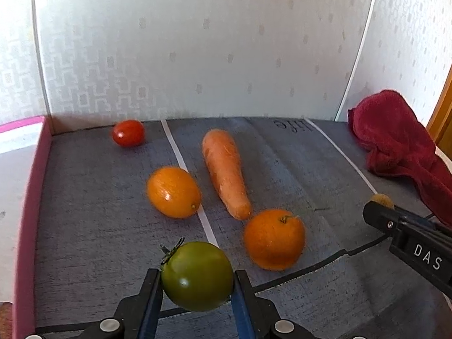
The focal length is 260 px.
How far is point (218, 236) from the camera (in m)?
0.176
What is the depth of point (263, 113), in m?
0.304
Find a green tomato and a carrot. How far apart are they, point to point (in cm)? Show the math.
Green tomato: at (197, 276), depth ≈ 10.2 cm
Carrot: at (225, 173), depth ≈ 19.1 cm
Offset in the image plane ≈ 5.8 cm
Depth offset = 19.1 - 10.2 = 8.9 cm
Total distance = √(offset in the image plane² + depth offset²) = √(5.8² + 8.9²) = 10.6 cm
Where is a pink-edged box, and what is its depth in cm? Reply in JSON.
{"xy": [27, 209], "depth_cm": 14.5}
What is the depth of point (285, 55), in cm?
24.8
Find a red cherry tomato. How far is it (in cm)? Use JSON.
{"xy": [127, 133], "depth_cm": 22.4}
